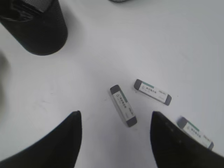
(1) In this wrist-cam shot, is the pen holder near 36,28 on the left or the right side of the fingers?
Solution: left
(2) If the hand keeps moving straight where it points, how far until the fingertips are level with the pen holder near 36,28 (mm)?
Solution: 118
(3) Which direction, up or down in its own view, must the hand go to point right at the pen holder near 36,28?
Solution: up
